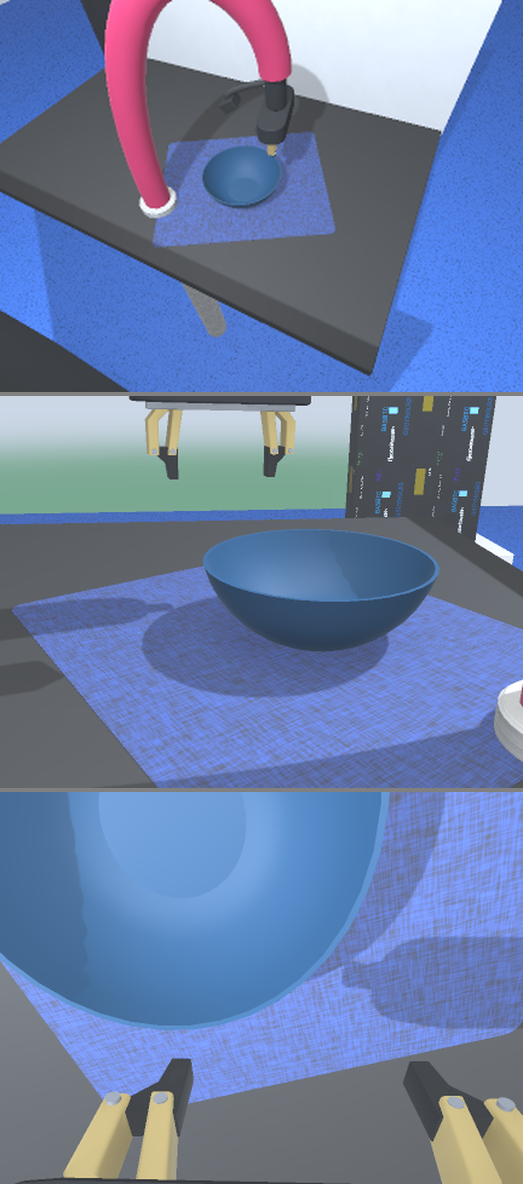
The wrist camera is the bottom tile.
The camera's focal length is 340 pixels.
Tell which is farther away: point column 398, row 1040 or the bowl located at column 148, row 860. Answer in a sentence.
Point column 398, row 1040 is the more distant one.

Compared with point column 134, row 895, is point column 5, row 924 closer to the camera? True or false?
true

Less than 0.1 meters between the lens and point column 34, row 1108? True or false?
false

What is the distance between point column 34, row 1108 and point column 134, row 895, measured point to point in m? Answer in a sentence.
My estimate is 0.228 meters.

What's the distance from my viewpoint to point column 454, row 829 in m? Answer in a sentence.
I'd say 0.207 meters.

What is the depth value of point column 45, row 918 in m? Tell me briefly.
About 0.187 meters.

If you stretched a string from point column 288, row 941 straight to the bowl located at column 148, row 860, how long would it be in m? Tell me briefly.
Around 0.095 meters, point to point.

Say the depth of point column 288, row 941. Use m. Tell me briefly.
Maybe 0.192 meters.

